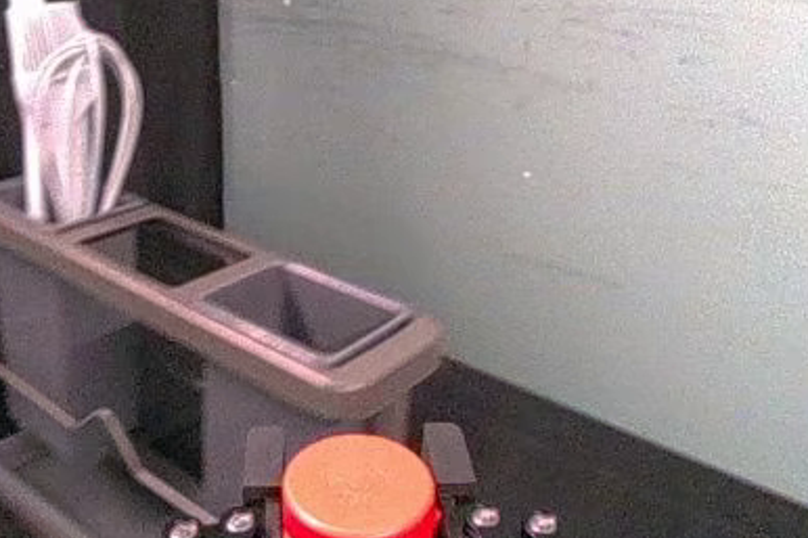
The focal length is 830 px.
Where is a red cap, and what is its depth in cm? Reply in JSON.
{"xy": [356, 520], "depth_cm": 12.5}
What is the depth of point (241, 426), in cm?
29.7
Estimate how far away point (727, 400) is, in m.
0.764
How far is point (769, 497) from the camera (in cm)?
44.6
